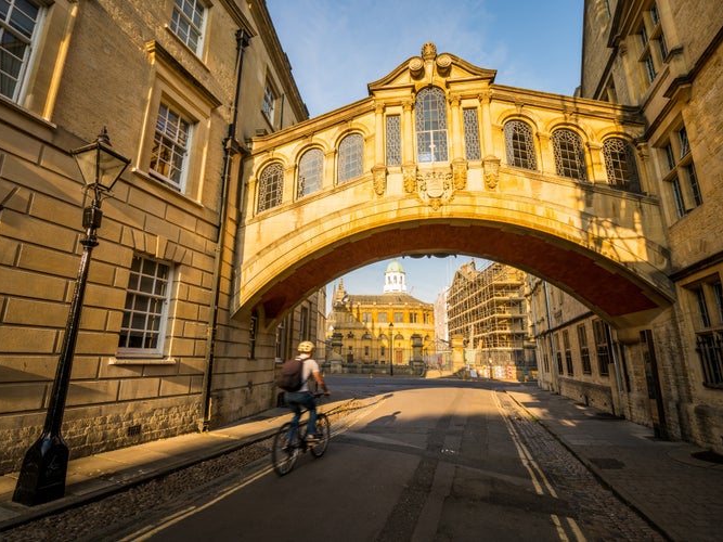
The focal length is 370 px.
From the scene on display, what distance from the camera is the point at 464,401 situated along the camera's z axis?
17.4 metres

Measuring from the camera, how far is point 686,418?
29.0 feet

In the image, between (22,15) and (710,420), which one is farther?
(710,420)

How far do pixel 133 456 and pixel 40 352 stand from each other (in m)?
2.45

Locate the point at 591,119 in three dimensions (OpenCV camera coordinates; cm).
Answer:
(696, -460, 1146)

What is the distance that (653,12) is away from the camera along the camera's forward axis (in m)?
10.5

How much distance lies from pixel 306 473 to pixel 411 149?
911 centimetres

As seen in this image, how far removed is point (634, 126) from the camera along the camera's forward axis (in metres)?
11.1

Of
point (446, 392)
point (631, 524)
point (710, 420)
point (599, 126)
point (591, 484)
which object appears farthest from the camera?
point (446, 392)

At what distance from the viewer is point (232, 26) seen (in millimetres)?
12142

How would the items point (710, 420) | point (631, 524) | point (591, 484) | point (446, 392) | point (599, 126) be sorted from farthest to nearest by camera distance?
point (446, 392)
point (599, 126)
point (710, 420)
point (591, 484)
point (631, 524)

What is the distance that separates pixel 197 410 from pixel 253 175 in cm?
763

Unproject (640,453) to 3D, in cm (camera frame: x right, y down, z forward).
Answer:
(569, 374, 776)

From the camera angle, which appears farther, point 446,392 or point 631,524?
point 446,392

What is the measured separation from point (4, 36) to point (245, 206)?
269 inches

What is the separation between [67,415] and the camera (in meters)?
6.32

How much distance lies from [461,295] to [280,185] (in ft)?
202

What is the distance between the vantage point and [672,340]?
9.41 metres

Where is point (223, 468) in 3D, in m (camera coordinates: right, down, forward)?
(-2.39, 3.42, 6.30)

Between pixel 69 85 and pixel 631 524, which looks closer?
pixel 631 524

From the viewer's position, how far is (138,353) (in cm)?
800

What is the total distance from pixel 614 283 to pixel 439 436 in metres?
6.62

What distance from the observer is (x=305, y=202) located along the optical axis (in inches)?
457
